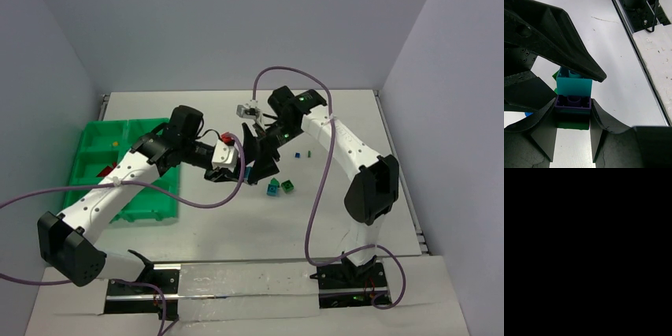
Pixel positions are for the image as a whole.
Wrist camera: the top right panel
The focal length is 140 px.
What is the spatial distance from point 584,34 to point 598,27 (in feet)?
0.169

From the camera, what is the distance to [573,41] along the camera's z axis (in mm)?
126

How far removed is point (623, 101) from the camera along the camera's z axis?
1.264ft

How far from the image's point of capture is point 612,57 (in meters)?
0.428

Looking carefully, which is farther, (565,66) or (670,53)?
(670,53)

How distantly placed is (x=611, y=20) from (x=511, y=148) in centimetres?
49.2

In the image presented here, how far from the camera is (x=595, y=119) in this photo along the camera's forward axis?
0.304 ft

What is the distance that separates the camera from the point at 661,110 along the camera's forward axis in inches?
14.28

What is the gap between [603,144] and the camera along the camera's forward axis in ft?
0.200

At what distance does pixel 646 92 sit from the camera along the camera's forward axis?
381 millimetres

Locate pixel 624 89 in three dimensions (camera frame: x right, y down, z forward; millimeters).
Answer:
(104, 15, 393)

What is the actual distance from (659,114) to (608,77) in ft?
0.551

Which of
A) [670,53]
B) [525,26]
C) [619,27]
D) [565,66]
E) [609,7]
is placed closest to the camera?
[525,26]

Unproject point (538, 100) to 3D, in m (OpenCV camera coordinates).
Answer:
(-0.054, 0.018, 0.147)

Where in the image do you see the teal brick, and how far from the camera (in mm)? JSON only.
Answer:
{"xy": [573, 84], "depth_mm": 122}

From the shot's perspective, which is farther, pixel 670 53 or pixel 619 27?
pixel 619 27

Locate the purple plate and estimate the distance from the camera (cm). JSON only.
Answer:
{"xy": [573, 102], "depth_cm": 12.4}

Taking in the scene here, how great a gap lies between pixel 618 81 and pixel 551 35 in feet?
1.031

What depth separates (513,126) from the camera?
0.071 m
